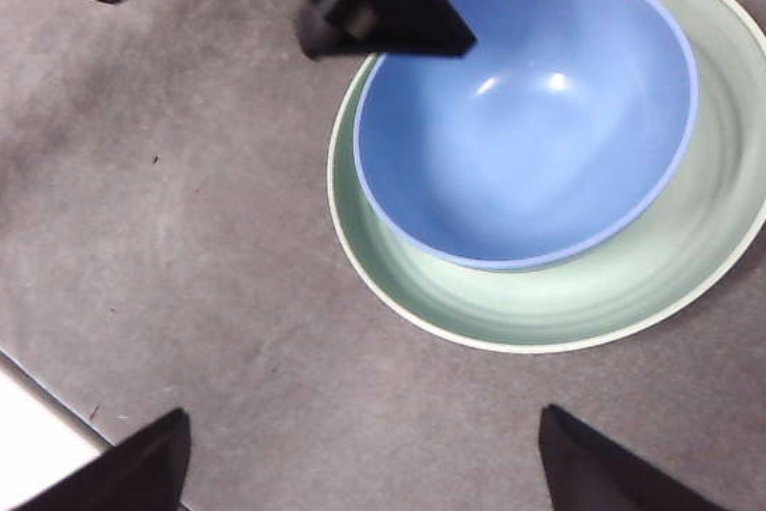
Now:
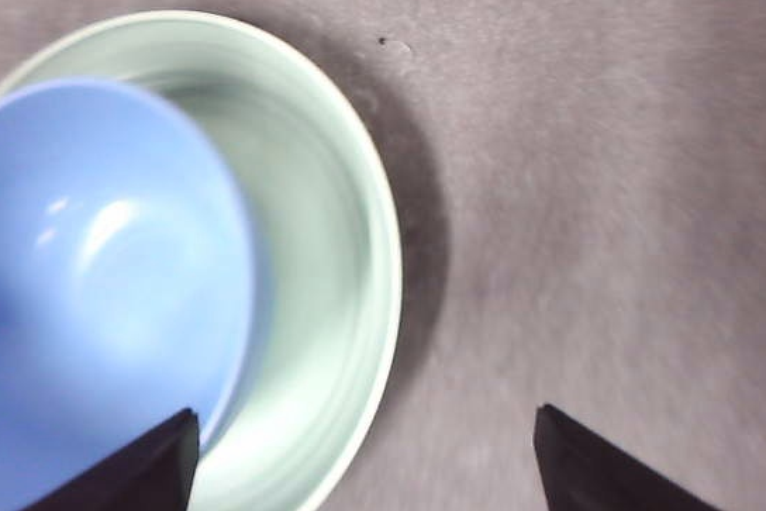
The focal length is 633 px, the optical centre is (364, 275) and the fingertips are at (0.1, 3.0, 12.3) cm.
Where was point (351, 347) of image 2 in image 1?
[679, 253]
